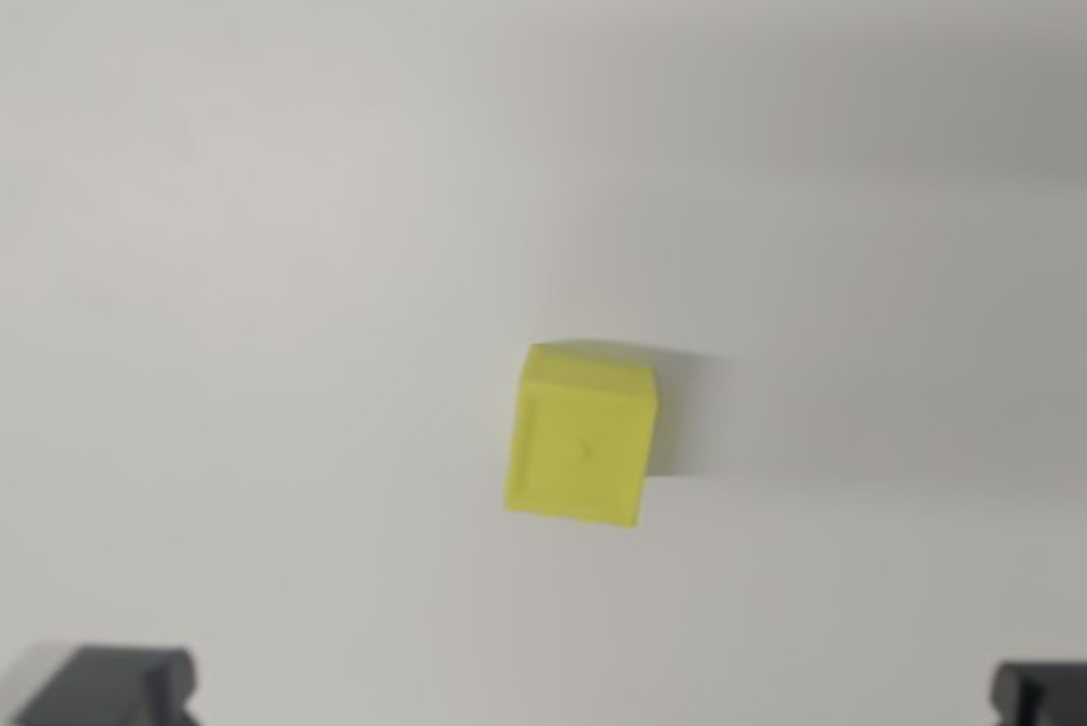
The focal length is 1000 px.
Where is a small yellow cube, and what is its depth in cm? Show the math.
Position in the image: (583, 436)
Edge pixels: (514, 423), (652, 443)
Apparent span = sqrt((652 - 514)^2 + (443 - 423)^2) = 139 px
Physical span: about 5.3 cm
Depth = focal length * physical span / apparent span = 1000 * 5.3 / 139 = 38.1 cm
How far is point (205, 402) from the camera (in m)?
0.441
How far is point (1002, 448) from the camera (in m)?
0.442
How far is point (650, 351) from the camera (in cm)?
43.0
